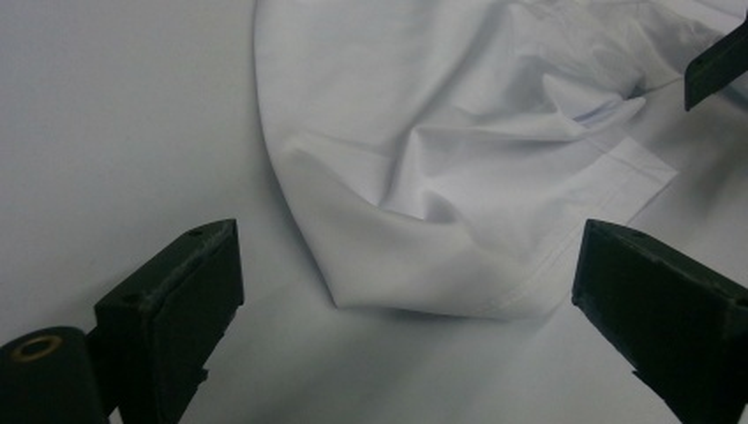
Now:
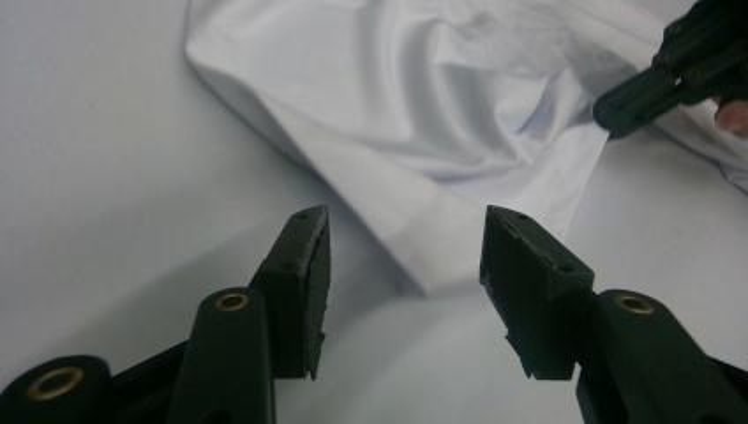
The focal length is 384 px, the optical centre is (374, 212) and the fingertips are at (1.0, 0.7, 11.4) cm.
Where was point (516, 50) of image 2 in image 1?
[591, 26]
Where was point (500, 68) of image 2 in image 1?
[574, 46]
